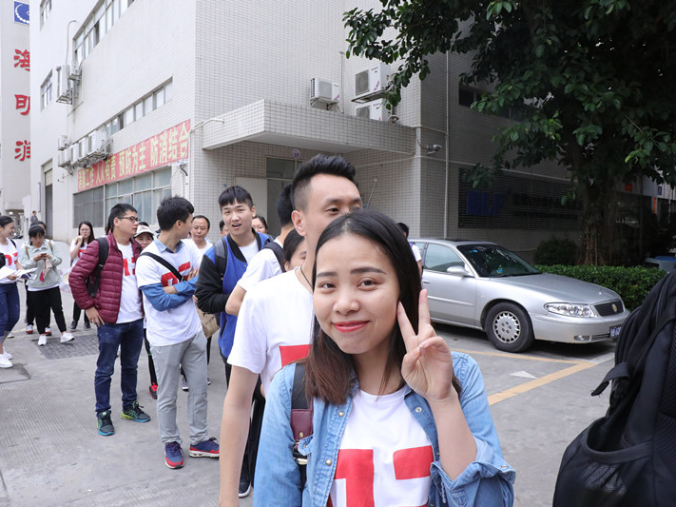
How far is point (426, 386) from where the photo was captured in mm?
1155

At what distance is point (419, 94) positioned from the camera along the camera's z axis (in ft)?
40.9

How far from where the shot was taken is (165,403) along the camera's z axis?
3.59 m

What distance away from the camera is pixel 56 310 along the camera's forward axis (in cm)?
738

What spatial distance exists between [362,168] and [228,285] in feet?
34.5

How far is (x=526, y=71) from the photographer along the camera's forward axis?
8080mm

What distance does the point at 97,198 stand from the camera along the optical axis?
18233mm

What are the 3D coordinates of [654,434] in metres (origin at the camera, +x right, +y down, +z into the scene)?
(0.79, 0.45, 1.23)

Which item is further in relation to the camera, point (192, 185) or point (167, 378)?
point (192, 185)

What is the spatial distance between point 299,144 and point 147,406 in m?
8.14

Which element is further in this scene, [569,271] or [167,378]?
[569,271]

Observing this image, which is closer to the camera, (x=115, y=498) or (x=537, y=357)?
(x=115, y=498)

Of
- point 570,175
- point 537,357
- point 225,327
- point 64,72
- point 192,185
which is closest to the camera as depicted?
point 225,327

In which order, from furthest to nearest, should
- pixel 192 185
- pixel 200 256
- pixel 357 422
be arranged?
pixel 192 185
pixel 200 256
pixel 357 422

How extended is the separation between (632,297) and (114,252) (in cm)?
816

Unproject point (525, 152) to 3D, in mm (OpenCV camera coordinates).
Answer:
(4194, -2255, 11139)

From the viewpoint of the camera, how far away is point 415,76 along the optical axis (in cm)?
1259

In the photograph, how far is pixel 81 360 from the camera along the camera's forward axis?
6.36 metres

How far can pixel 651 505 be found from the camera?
3.86ft

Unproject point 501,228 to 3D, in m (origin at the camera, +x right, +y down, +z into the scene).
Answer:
(4.80, -0.72, 14.61)

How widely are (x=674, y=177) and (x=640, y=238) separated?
10852mm

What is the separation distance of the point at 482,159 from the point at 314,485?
1391 cm

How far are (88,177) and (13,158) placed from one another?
2019 centimetres
